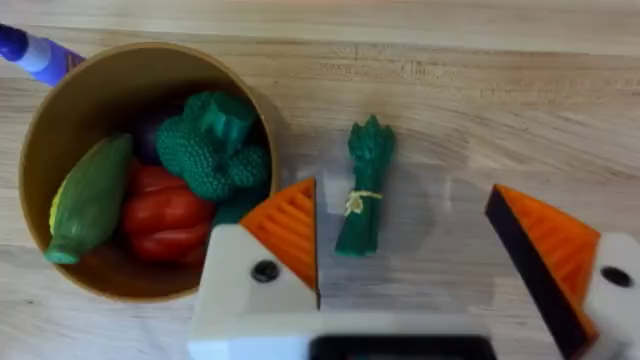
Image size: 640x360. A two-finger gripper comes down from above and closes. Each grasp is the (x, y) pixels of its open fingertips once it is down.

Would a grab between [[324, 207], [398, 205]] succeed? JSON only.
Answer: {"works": true}

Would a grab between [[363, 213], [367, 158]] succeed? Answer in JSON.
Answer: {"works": false, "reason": "too_narrow"}

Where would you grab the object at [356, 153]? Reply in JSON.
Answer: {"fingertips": [[335, 183], [394, 190]]}

